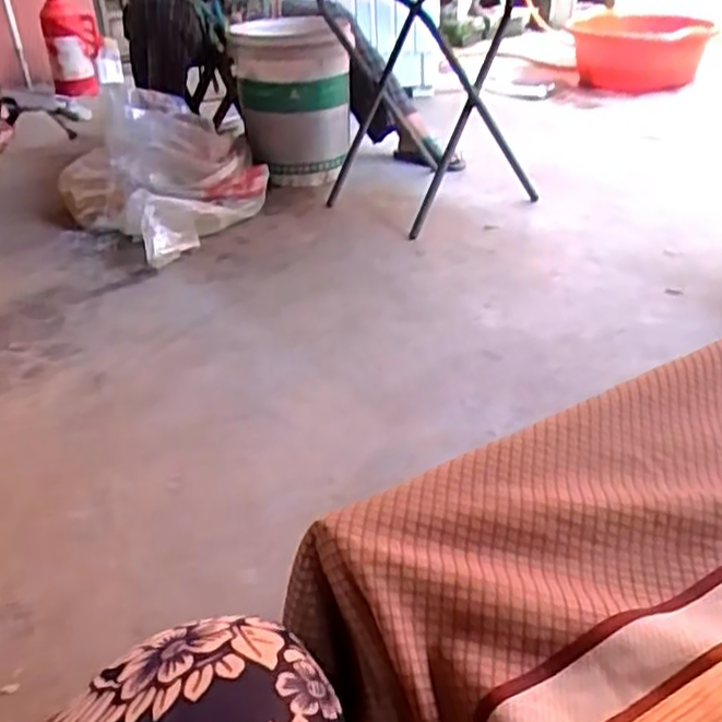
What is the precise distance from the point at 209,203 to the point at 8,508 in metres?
0.909

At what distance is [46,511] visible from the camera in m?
0.947

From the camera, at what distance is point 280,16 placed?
6.010ft

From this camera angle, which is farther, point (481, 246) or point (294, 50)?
point (294, 50)

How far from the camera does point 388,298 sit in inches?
54.46

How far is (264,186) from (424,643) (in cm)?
157.8

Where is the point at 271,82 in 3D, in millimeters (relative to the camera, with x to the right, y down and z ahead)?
(-205, -639, 1771)

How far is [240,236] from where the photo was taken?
5.467 ft

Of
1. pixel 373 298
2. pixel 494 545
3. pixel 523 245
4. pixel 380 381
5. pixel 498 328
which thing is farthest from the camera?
pixel 523 245

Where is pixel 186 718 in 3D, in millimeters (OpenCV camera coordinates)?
(-59, 120, 262)

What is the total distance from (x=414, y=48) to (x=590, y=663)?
7.877 feet

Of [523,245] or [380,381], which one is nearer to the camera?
[380,381]

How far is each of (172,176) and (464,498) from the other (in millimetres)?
1466

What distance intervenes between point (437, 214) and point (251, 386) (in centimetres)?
71.6

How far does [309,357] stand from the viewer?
1224mm

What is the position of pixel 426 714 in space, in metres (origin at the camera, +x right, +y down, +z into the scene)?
(0.026, 0.138, 0.302)

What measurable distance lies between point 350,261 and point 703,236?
71.7cm

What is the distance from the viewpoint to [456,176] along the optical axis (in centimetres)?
191.8

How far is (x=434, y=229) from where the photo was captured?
5.393 feet

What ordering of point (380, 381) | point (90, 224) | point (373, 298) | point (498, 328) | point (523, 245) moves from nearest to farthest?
point (380, 381)
point (498, 328)
point (373, 298)
point (523, 245)
point (90, 224)

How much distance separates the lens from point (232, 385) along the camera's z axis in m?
1.182

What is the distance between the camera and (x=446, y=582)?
0.317 m
